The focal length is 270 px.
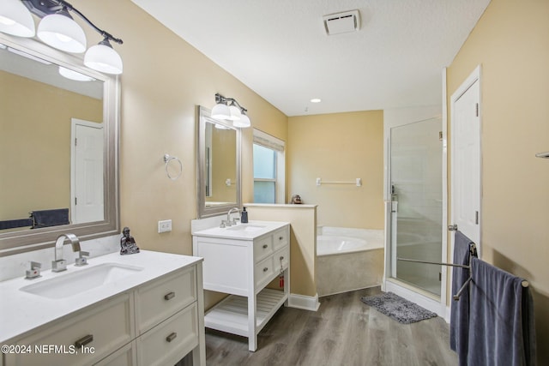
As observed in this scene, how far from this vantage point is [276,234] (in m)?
2.51

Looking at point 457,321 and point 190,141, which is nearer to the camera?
point 457,321

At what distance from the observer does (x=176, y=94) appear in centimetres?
209

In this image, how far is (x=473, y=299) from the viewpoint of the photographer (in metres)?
1.36

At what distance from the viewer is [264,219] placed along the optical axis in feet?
9.54

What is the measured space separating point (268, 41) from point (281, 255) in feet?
6.20

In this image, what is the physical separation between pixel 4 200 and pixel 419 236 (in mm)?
3658

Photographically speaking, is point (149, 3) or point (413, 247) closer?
point (149, 3)

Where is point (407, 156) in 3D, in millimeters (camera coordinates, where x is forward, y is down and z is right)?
(3441, -339, 1700)

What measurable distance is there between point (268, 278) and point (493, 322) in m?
1.53

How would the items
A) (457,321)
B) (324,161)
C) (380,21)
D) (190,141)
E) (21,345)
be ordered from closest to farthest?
(21,345), (457,321), (380,21), (190,141), (324,161)

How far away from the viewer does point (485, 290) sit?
1248 mm

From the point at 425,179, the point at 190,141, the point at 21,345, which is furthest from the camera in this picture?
the point at 425,179

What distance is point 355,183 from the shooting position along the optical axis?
4242 mm

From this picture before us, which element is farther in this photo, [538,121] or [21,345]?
[538,121]

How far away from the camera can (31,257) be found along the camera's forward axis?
47.8 inches

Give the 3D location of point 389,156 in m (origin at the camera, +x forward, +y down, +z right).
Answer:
(3.65, -0.36, 1.56)

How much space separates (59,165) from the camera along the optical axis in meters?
1.35

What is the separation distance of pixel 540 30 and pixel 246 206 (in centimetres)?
250

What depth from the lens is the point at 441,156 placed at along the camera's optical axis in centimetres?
297

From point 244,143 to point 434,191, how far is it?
7.36ft

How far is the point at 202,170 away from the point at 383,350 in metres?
2.07

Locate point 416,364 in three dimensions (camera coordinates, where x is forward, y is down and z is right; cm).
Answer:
(195, 131, 103)
